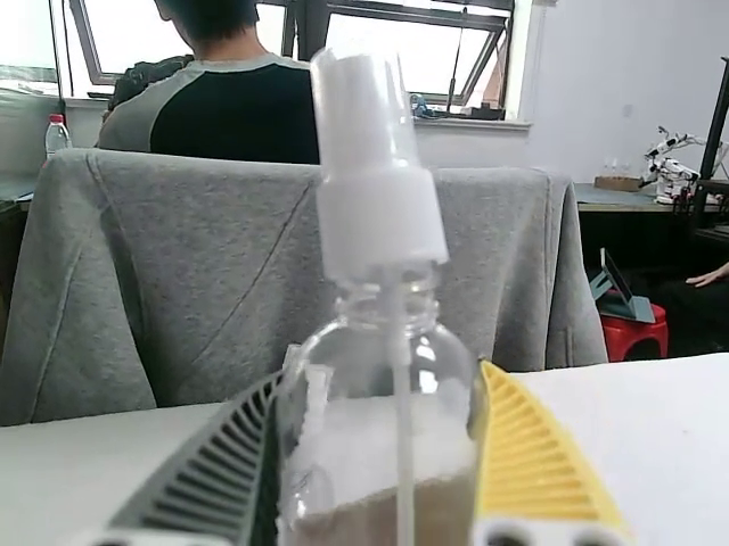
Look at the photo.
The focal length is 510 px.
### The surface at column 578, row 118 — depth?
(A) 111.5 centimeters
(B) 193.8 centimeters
B

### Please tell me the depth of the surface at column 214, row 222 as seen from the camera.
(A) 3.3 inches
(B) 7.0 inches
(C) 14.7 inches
C

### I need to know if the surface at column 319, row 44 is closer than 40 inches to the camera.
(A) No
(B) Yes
A

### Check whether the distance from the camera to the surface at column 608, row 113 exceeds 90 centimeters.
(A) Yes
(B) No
A

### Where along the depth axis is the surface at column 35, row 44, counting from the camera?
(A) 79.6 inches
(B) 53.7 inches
B

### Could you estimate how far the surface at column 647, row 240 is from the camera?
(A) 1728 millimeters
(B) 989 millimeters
A

